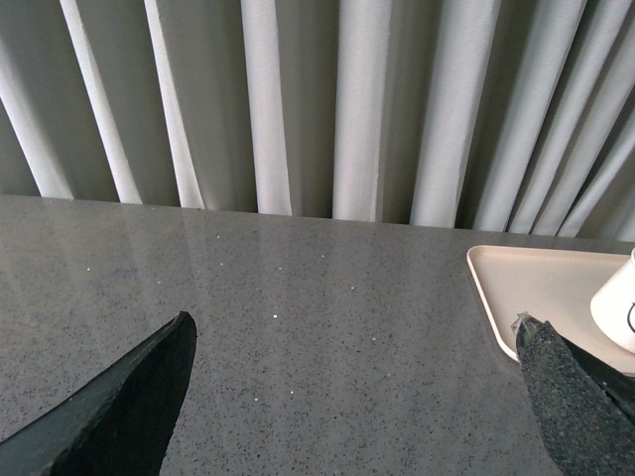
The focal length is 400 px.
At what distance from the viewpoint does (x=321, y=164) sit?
652 millimetres

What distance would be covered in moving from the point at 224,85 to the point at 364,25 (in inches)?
9.00

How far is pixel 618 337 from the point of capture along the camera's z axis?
40.2 centimetres

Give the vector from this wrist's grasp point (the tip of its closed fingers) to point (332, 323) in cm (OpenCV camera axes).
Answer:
(1.0, 7.0, 35.1)

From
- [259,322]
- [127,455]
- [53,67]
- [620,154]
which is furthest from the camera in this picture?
[53,67]

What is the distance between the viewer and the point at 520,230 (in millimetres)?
640

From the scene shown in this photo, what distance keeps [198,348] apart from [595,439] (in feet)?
1.29

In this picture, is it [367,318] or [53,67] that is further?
[53,67]

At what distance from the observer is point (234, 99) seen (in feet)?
2.01

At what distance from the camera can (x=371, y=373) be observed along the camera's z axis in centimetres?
39.3

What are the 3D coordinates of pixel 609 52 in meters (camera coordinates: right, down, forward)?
(0.355, -0.233, 0.476)

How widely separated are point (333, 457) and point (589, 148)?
0.52 m

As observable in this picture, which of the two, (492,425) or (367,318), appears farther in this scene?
(367,318)

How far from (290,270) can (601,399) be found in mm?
479

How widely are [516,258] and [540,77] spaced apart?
24.4cm

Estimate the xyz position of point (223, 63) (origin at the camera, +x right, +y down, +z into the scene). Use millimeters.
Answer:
(-136, -264, 578)

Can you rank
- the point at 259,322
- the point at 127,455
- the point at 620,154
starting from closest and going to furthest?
the point at 127,455, the point at 259,322, the point at 620,154

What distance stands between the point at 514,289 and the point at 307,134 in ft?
1.21

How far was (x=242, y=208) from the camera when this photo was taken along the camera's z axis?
724mm

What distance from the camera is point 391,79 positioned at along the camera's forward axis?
0.52 metres

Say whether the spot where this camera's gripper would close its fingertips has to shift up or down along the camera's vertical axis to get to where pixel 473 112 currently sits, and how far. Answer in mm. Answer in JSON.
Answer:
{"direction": "up", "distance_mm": 199}

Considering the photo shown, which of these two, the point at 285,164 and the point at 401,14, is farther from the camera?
the point at 285,164

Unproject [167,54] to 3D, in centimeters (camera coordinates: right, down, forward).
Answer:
(-19.8, -25.2, 52.1)

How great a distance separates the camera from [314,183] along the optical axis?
0.67m

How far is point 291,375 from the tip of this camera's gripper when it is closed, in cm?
31.0

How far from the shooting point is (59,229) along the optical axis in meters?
0.63

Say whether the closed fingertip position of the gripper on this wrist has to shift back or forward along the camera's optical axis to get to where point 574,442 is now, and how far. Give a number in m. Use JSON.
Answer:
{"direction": "back", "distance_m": 0.023}
